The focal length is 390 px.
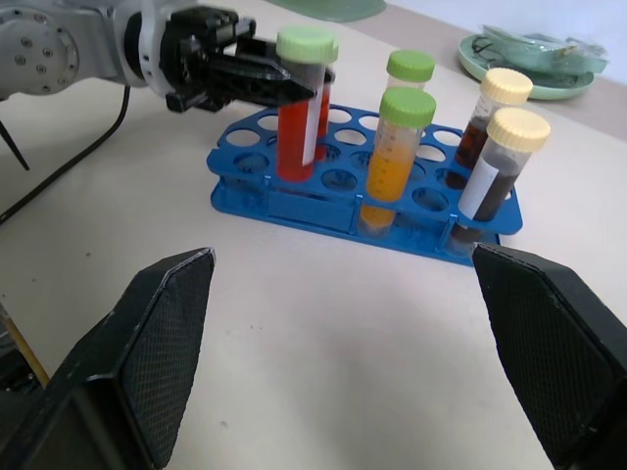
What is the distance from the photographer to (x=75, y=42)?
24.7 cm

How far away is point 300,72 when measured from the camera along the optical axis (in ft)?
0.888

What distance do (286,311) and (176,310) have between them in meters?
0.186

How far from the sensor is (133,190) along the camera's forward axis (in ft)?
1.059

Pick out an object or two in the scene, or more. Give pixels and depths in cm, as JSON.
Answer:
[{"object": "red tube", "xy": [297, 131], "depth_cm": 26.4}]

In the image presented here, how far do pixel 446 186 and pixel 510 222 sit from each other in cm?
5.5

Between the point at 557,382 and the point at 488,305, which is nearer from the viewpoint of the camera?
the point at 557,382

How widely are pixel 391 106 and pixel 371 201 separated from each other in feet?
0.237

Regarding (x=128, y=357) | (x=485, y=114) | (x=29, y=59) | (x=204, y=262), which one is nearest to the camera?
(x=128, y=357)

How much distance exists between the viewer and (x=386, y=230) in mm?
302

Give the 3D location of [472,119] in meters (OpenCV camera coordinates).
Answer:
(0.130, -0.091, 0.305)

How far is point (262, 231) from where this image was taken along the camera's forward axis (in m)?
0.306

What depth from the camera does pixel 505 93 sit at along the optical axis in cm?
27.2

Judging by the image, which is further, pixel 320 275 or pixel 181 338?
pixel 320 275

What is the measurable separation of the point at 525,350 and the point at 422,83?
0.837 ft

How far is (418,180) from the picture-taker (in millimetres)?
303

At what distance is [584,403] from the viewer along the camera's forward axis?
0.062m

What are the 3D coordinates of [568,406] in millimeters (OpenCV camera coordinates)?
(44, 30, 65)
